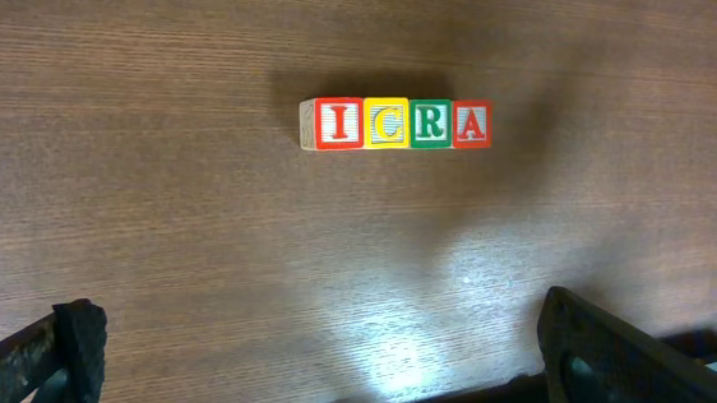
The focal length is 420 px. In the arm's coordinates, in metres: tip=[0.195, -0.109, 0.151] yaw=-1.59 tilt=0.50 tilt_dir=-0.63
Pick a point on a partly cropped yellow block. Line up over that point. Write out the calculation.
Partly cropped yellow block: pixel (387, 117)
Going straight down, the gripper lands at: (226, 216)
Error right in the image ≈ 0.091 m
Error up in the image ≈ 0.061 m
Image right, in the arm's axes = (cos(yaw), sin(yaw)) = (cos(-1.59), sin(-1.59)) = (-0.019, -1.000)
Image up, in the arm's axes = (-sin(yaw), cos(yaw)) = (1.000, -0.019)
Move = error right × image right + error up × image up = 0.091 × (-0.019, -1.000) + 0.061 × (1.000, -0.019) = (0.059, -0.092) m
New position = tip + move = (0.195, -0.109) + (0.059, -0.092) = (0.254, -0.201) m
Distance to move = √(0.059² + (-0.092)²) = 0.109 m
Lined up before moving (within 0.02 m)? 0.109 ≥ 0.02, so no
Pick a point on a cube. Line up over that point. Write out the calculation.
Cube: pixel (471, 110)
Going straight down, the gripper lands at: (226, 216)
Error right in the image ≈ 0.152 m
Error up in the image ≈ 0.068 m
Image right, in the arm's axes = (cos(yaw), sin(yaw)) = (cos(-1.59), sin(-1.59)) = (-0.019, -1.000)
Image up, in the arm's axes = (-sin(yaw), cos(yaw)) = (1.000, -0.019)
Move = error right × image right + error up × image up = 0.152 × (-0.019, -1.000) + 0.068 × (1.000, -0.019) = (0.065, -0.153) m
New position = tip + move = (0.195, -0.109) + (0.065, -0.153) = (0.260, -0.262) m
Distance to move = √(0.065² + (-0.153)²) = 0.166 m
Lined up before moving (within 0.02 m)? 0.166 ≥ 0.02, so no
